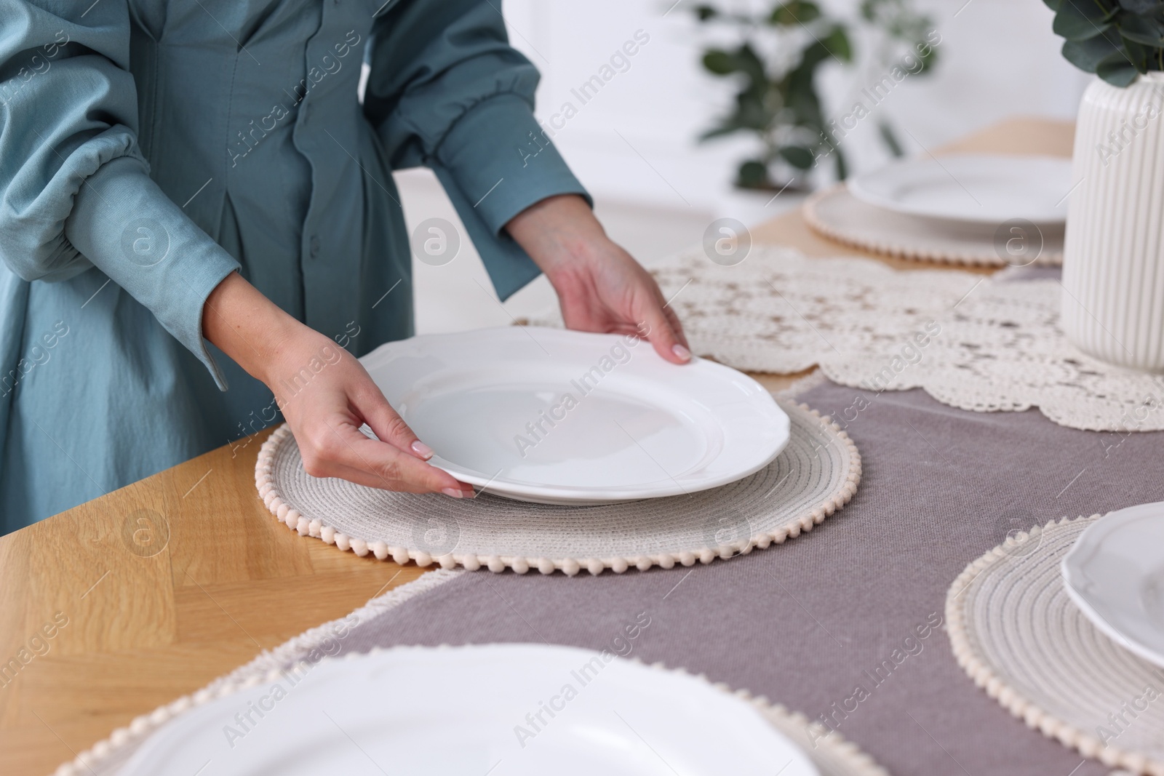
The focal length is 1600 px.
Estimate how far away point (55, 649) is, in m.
0.80
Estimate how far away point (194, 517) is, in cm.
92.5
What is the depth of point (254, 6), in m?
1.09
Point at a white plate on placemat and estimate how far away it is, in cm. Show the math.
Location: (577, 413)
Endpoints: (378, 385), (787, 441)
Size in the image = √((787 − 378)² + (441 − 385)²) = 413 px
Physical size ≈ 26.0 cm
Distance from the camera = focal length × physical size / size in the image = 1600 × 26.0 / 413 = 100.7 cm
